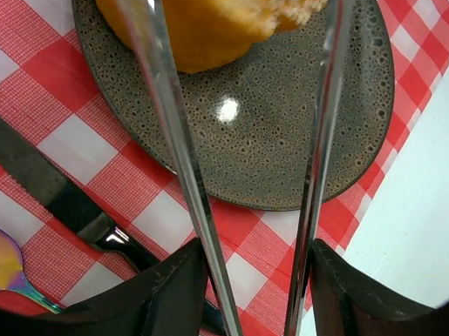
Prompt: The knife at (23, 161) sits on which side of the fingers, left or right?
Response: left

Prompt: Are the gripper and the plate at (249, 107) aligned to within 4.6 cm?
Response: yes

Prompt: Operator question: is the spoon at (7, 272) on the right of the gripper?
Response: no

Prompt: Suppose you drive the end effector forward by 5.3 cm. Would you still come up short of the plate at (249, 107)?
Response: yes

